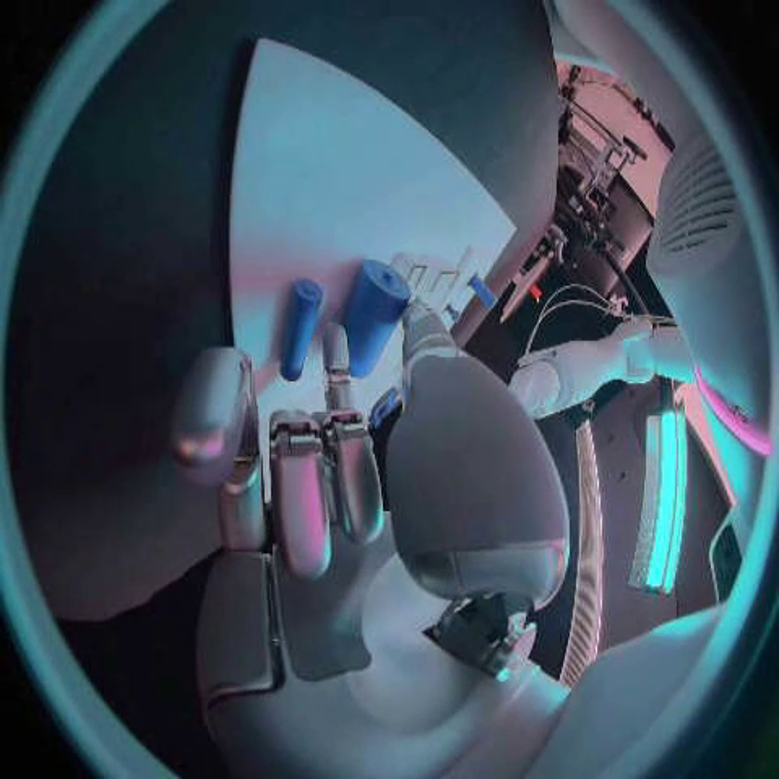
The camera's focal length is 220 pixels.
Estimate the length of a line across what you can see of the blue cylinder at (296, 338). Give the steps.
Real span ~ 5.1 cm
Opposite edges: (287, 380), (310, 280)
Apparent span = sqrt((310 - 287)**2 + (380 - 280)**2) = 103 px
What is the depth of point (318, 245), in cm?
9.7
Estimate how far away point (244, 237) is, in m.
0.068
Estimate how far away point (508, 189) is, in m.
0.183
